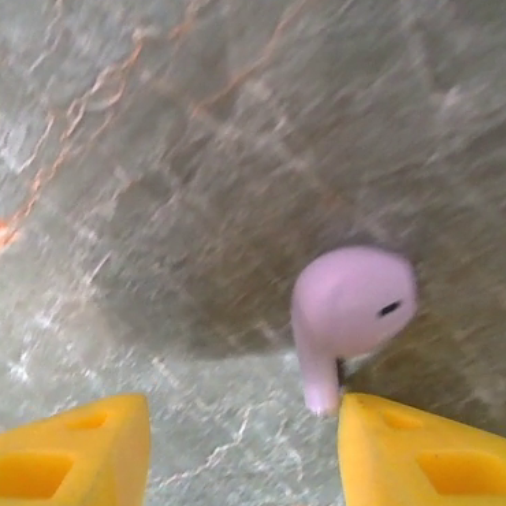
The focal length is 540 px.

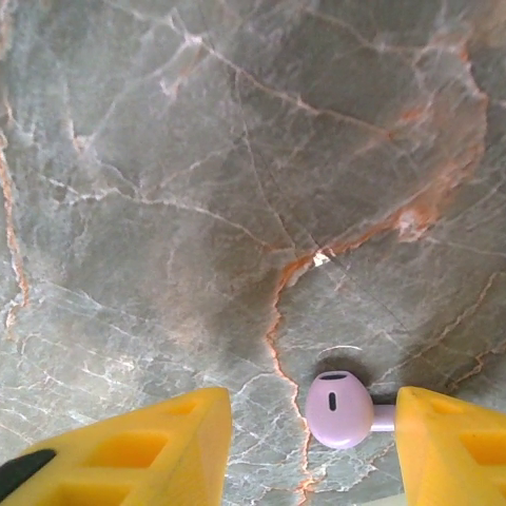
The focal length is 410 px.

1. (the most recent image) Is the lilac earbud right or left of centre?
Right.
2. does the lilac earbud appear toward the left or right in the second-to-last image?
Right.
